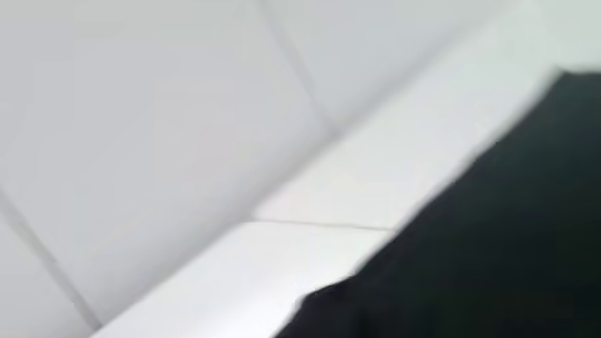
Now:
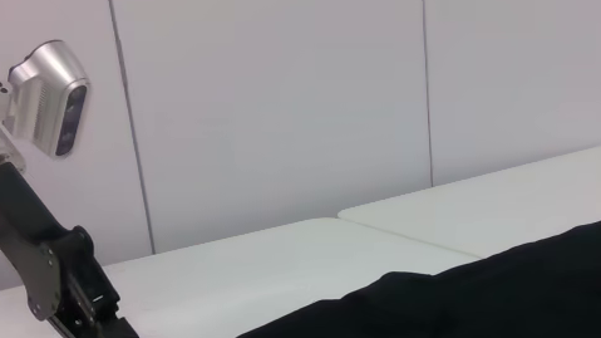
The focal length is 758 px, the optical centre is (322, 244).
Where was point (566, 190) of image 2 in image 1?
[462, 104]
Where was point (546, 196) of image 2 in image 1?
[445, 120]
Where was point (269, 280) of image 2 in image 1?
[200, 334]
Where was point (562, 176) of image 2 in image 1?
[457, 86]
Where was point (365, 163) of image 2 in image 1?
[263, 151]
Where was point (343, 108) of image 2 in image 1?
[218, 109]
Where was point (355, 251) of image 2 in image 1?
[276, 263]
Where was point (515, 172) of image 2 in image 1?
[412, 96]
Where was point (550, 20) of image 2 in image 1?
out of view
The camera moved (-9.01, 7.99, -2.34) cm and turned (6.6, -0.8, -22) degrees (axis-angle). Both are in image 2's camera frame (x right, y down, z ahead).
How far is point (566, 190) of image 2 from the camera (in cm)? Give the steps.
Same point in image 1: (462, 104)
Lens distortion: small
Without the rotation = (462, 104) rotated by (-6.6, 0.8, 22) degrees = (497, 254)
Disparity in x = 497 - 566 = -69 px
Pixels from centre = 497 - 322 = 175 px
Depth = (focal length · move right - pixels from centre · move ahead) / disparity = (758 · (-9.01) - 175 · (-2.34)) / (-69) = (-6829.58 - (-409.5)) / (-69) = -6420.08 / (-69) = 93.0 cm
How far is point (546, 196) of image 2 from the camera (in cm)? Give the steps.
Same point in image 1: (445, 120)
Lens distortion: small
Without the rotation = (445, 120) rotated by (-6.6, 0.8, 22) degrees = (475, 263)
Disparity in x = 475 - 546 = -71 px
Pixels from centre = 475 - 322 = 153 px
Depth = (focal length · move right - pixels from centre · move ahead) / disparity = (758 · (-9.01) - 153 · (-2.34)) / (-71) = (-6829.58 - (-358.02)) / (-71) = -6471.56 / (-71) = 91.1 cm
